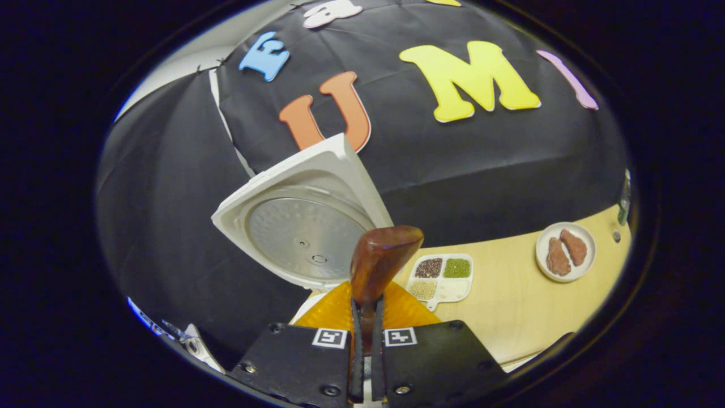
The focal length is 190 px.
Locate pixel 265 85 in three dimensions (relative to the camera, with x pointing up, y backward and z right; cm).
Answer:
(55.4, -47.8, -39.2)

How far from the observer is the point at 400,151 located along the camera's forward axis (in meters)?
0.50

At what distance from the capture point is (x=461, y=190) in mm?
491

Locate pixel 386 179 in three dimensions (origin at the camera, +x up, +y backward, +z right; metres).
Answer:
(0.098, -0.546, 0.067)

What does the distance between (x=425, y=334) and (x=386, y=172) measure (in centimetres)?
51.6

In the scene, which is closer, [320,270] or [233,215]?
[233,215]

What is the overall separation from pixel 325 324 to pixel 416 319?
49 millimetres

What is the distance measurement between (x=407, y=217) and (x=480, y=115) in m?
0.44

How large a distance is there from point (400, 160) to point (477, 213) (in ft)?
1.03

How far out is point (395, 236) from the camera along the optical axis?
8.3cm

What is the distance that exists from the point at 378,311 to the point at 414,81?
57.9 centimetres

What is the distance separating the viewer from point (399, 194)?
21.93 inches

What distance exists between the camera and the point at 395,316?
8.3cm

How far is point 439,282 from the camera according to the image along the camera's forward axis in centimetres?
38.5

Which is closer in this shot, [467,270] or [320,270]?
[320,270]

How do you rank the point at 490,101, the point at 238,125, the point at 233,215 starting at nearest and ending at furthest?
1. the point at 233,215
2. the point at 490,101
3. the point at 238,125

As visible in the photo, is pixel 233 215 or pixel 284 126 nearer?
pixel 233 215

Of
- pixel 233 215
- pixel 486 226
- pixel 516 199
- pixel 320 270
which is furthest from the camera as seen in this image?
pixel 486 226

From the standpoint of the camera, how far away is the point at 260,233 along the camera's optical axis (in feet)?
0.71

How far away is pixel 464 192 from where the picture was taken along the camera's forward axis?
19.31 inches

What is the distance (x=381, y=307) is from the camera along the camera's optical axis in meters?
0.09

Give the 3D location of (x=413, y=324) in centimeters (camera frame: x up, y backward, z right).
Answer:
(-6.9, -7.4, 2.6)

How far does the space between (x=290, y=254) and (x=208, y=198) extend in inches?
21.99
